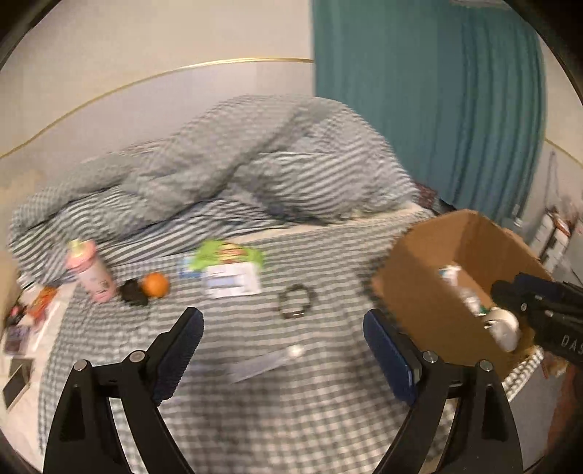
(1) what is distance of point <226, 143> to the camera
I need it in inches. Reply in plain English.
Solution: Its depth is about 17.1 in.
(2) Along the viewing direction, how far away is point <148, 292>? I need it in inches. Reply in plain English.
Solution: Looks like 16.2 in.
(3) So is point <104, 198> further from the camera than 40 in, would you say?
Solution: no
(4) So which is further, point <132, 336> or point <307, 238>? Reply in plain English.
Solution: I'd go with point <307, 238>.
